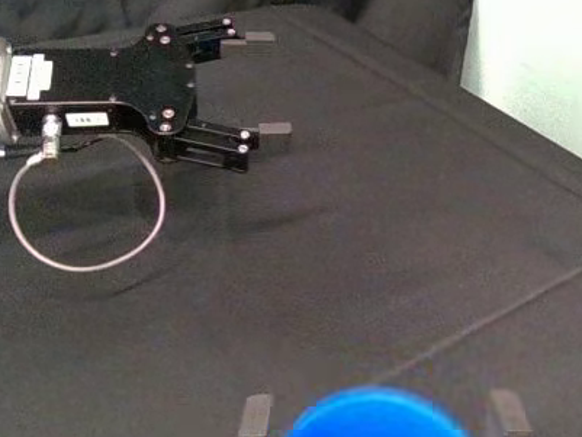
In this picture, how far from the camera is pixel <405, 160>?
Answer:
Looking through the camera, pixel <405, 160> is about 494 mm away.
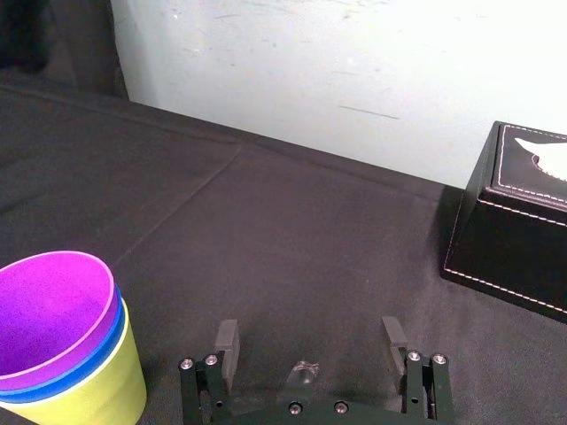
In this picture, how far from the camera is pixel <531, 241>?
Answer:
Looking through the camera, pixel <531, 241> is about 247 mm away.
